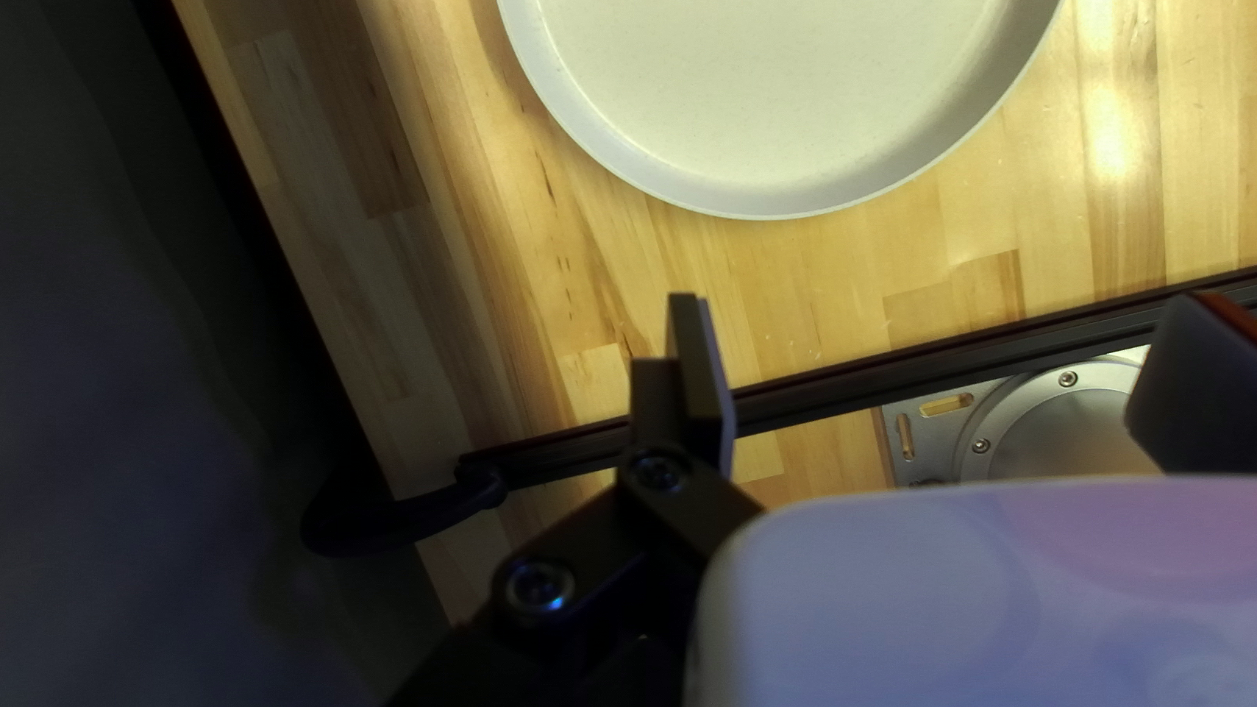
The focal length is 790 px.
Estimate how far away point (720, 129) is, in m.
0.373
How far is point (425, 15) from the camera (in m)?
0.364
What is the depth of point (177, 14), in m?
0.370
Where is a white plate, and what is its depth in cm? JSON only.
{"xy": [770, 54], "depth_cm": 36.1}
